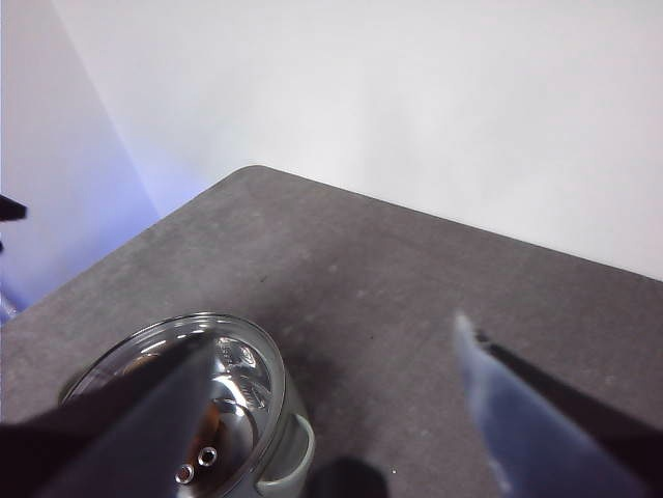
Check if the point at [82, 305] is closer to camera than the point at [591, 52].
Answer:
No
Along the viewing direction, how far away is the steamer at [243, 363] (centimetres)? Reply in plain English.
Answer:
Estimated at 54.5 cm.
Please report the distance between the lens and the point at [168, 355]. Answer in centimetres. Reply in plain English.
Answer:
That's 10.6 cm.
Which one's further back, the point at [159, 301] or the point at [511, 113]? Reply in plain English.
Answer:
Probably the point at [159, 301].
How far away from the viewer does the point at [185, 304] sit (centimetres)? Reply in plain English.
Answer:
Maybe 76.3 cm.
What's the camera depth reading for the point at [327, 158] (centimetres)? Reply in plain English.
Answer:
93.4 cm from the camera.
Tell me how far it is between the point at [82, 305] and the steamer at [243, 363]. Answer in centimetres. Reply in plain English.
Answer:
The distance is about 40.8 cm.
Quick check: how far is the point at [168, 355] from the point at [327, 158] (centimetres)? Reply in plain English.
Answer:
Roughly 85.3 cm in a straight line.
